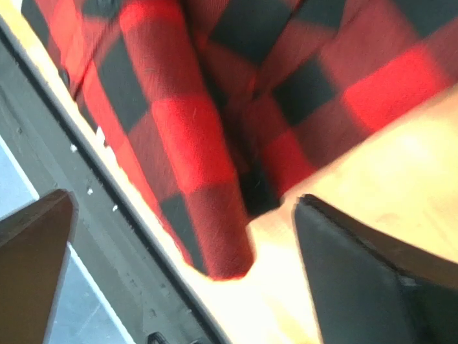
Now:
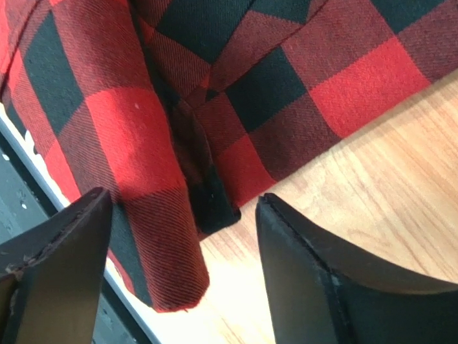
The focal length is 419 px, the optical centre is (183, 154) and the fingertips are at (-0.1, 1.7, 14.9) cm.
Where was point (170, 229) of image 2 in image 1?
[223, 215]
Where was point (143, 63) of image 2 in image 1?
[199, 76]
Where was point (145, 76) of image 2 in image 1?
[201, 86]
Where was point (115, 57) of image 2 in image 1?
[176, 71]
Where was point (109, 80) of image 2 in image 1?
[170, 91]
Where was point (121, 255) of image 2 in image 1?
[182, 234]
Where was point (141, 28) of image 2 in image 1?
[196, 38]
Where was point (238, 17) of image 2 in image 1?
[280, 27]
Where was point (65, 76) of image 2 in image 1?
[134, 86]
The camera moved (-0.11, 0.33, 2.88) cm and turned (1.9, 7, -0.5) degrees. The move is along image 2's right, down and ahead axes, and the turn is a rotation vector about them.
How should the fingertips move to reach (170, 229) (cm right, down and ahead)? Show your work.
Match in image 1: (223, 215)
Lens distortion: small
Without the rotation = (223, 215) rotated by (-1.9, -7, 0.5) degrees = (171, 229)
Disparity in x = 171 - 170 = 1 px, too small to triangulate
Depth ≈ 14.8 cm
Right of the camera = (x - centre x) · depth / focal length = (170 - 183) · 14.8 / 419 = -0.5 cm
Down from the camera = (y - centre y) · depth / focal length = (229 - 154) · 14.8 / 419 = 2.6 cm
Offset = (right, down, depth) - fingertips = (-0.5, 2.6, 14.8) - (-0.1, 1.7, 14.9) = (-0.4, 0.9, -0.1) cm
If I closed now, would that point be between the fingertips? yes
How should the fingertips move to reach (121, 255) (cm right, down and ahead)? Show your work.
Match in image 1: (182, 234)
Lens distortion: small
Without the rotation = (182, 234) rotated by (-1.9, -7, 0.5) degrees = (130, 249)
Disparity in x = 130 - 121 = 9 px, too small to triangulate
Depth ≈ 15.7 cm
Right of the camera = (x - centre x) · depth / focal length = (121 - 183) · 15.7 / 419 = -2.3 cm
Down from the camera = (y - centre y) · depth / focal length = (255 - 154) · 15.7 / 419 = 3.8 cm
Offset = (right, down, depth) - fingertips = (-2.3, 3.8, 15.7) - (-0.1, 1.7, 14.9) = (-2.2, 2.1, 0.8) cm
If I closed now, would that point be between the fingertips? no
